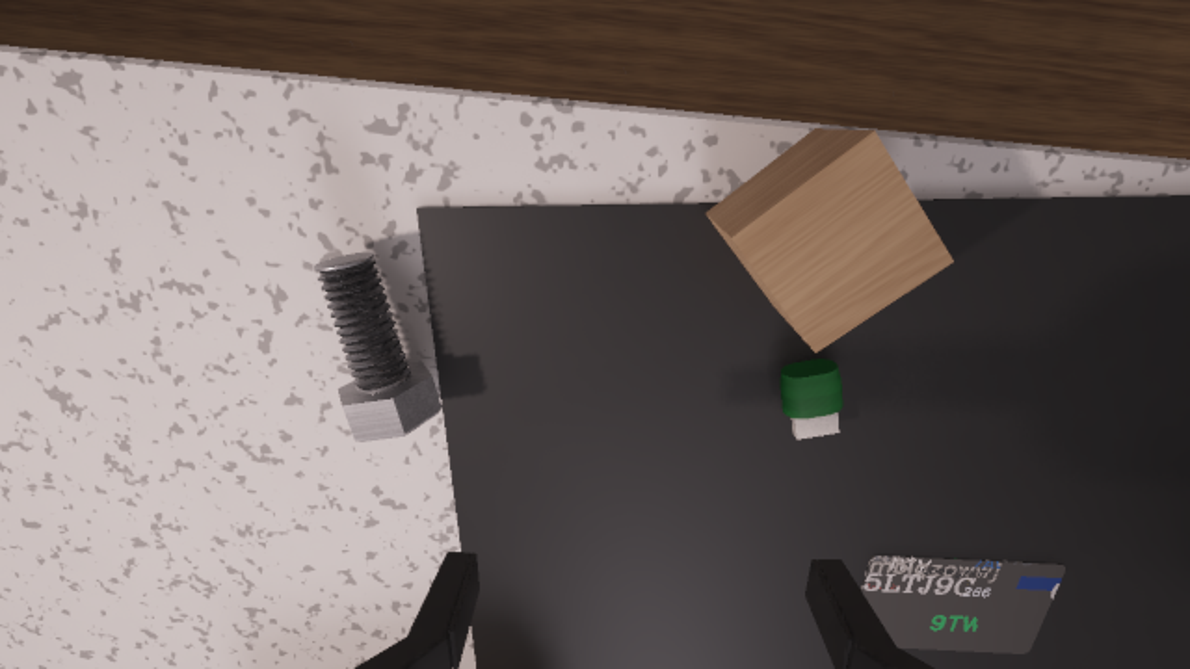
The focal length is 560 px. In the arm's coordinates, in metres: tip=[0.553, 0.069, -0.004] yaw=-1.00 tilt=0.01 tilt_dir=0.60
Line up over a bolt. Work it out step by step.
Bolt: at (374, 354)
Where the gripper would land: (628, 400)
Offset right in the image ~ -0.089 m
Offset up in the image ~ 0.028 m
Image right, in the arm's axes = (cos(yaw), sin(yaw)) = (cos(-1.00), sin(-1.00)) = (0.540, -0.841)
Image up, in the arm's axes = (-sin(yaw), cos(yaw)) = (0.841, 0.540)
Move = offset right * image right + offset up * image up = -0.089 * (0.540, -0.841) + 0.028 * (0.841, 0.540) = (-0.025, 0.090) m
Target = tip + move = (0.553, 0.069) + (-0.025, 0.090) = (0.528, 0.159) m
Length of the move = sqrt((-0.025)**2 + 0.090**2) = 0.093 m
Lined up to begin with (within 0.02 m)? 0.093 >= 0.02, so no
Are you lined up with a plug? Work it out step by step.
Plug: at (811, 396)
Where the gripper would land: (628, 400)
Offset right in the image ~ 0.066 m
Offset up in the image ~ 0.010 m
Image right, in the arm's axes = (cos(yaw), sin(yaw)) = (cos(-1.00), sin(-1.00)) = (0.540, -0.841)
Image up, in the arm's axes = (-sin(yaw), cos(yaw)) = (0.841, 0.540)
Move = offset right * image right + offset up * image up = 0.066 * (0.540, -0.841) + 0.010 * (0.841, 0.540) = (0.044, -0.050) m
Target = tip + move = (0.553, 0.069) + (0.044, -0.050) = (0.597, 0.019) m
Length of the move = sqrt(0.044**2 + (-0.050)**2) = 0.067 m
Lined up (within 0.02 m)? 0.067 >= 0.02, so no
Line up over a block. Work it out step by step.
Block: at (830, 233)
Where the gripper would land: (628, 400)
Offset right in the image ~ 0.052 m
Offset up in the image ~ 0.075 m
Image right, in the arm's axes = (cos(yaw), sin(yaw)) = (cos(-1.00), sin(-1.00)) = (0.540, -0.841)
Image up, in the arm's axes = (-sin(yaw), cos(yaw)) = (0.841, 0.540)
Move = offset right * image right + offset up * image up = 0.052 * (0.540, -0.841) + 0.075 * (0.841, 0.540) = (0.091, -0.003) m
Target = tip + move = (0.553, 0.069) + (0.091, -0.003) = (0.644, 0.066) m
Length of the move = sqrt(0.091**2 + (-0.003)**2) = 0.091 m
Lined up to begin with (within 0.02 m)? 0.091 >= 0.02, so no
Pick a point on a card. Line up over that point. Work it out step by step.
Card: at (960, 601)
Where the gripper would land: (628, 400)
Offset right in the image ~ 0.153 m
Offset up in the image ~ -0.100 m
Image right, in the arm's axes = (cos(yaw), sin(yaw)) = (cos(-1.00), sin(-1.00)) = (0.540, -0.841)
Image up, in the arm's axes = (-sin(yaw), cos(yaw)) = (0.841, 0.540)
Move = offset right * image right + offset up * image up = 0.153 * (0.540, -0.841) + (-0.100) * (0.841, 0.540) = (-0.001, -0.183) m
Target = tip + move = (0.553, 0.069) + (-0.001, -0.183) = (0.552, -0.114) m
Length of the move = sqrt((-0.001)**2 + (-0.183)**2) = 0.183 m
Lined up to begin with (within 0.02 m)? 0.183 >= 0.02, so no
